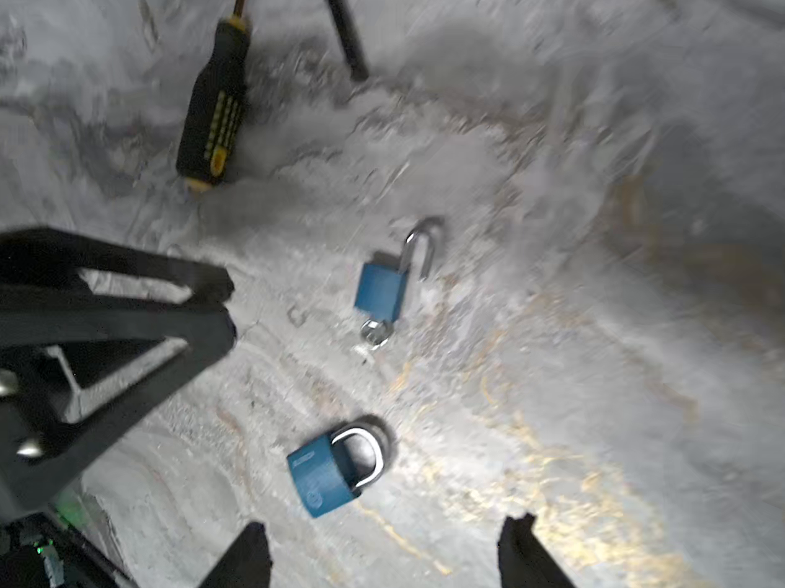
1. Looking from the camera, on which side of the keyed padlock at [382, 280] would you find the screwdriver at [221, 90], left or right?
left
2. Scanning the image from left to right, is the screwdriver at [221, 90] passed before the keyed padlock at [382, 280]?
yes
